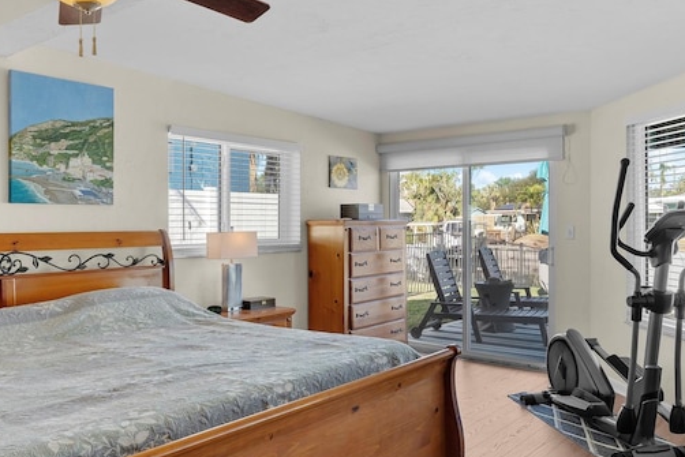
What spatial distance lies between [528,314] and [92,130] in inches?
149

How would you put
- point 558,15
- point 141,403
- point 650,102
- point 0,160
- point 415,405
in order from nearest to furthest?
point 141,403 → point 415,405 → point 558,15 → point 0,160 → point 650,102

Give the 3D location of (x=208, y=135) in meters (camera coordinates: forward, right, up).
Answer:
(4.46, -0.99, 0.68)

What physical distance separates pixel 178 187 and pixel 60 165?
0.85 m

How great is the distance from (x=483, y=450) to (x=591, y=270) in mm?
2176

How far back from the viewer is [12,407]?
1778 mm

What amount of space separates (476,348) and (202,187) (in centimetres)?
288

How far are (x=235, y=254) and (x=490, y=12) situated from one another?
93.5 inches

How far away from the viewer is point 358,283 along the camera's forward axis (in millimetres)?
5028

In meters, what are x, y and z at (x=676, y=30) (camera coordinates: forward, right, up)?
(2.96, 1.70, 1.01)

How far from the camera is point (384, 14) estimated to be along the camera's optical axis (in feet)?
9.48

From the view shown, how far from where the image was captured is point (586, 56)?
343 cm

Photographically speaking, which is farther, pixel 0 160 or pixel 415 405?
pixel 0 160

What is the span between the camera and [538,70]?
373cm

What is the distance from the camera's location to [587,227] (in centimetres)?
483

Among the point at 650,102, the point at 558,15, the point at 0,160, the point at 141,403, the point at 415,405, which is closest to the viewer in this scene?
the point at 141,403

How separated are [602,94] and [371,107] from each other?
1.77m

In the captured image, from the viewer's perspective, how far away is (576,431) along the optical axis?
348 centimetres

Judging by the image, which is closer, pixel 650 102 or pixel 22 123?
pixel 22 123

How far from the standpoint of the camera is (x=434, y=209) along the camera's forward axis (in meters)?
5.82

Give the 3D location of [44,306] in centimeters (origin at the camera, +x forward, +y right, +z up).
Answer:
(313, -153, -40)

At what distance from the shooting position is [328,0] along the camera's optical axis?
108 inches

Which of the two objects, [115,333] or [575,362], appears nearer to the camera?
[115,333]
